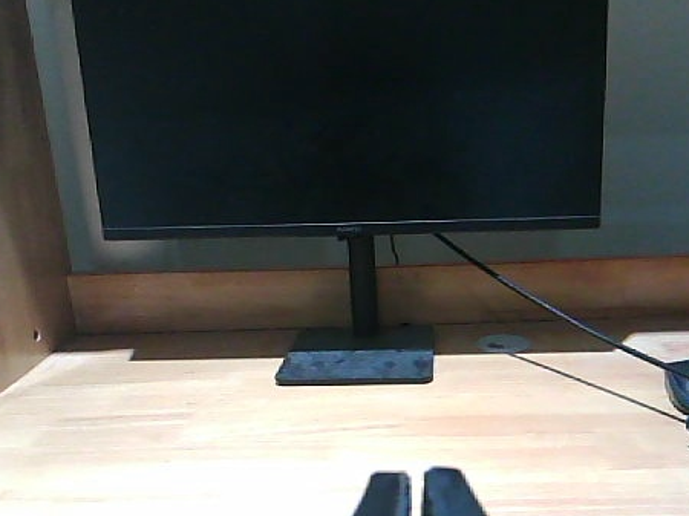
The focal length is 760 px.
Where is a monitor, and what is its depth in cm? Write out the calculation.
Position in the image: (340, 106)
Edges: (97, 188), (600, 188)
Span in the image = 600 - 97 = 503 px
Physical span ~ 53.8 cm
Distance from the camera = focal length * physical span / span in the image = 760 * 53.8 / 503 = 81.3 cm
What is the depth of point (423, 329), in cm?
95.0
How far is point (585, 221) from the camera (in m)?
0.835
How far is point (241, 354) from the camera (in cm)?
91.1
